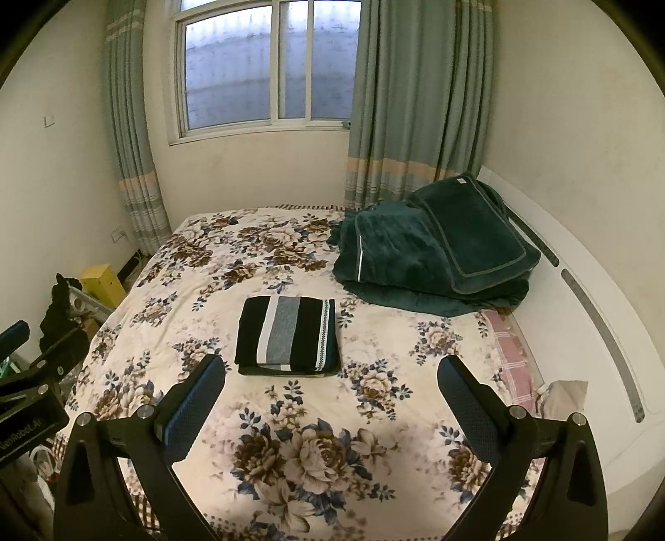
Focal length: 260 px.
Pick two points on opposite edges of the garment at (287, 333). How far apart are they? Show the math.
Physical size ≈ 23.6 cm
Opposite edges: (287, 375), (288, 296)
Apparent size = √((288 - 287)² + (375 - 296)²) = 79 px
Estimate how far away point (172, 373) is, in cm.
67.2
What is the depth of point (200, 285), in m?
0.981
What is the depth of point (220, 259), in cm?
111.3
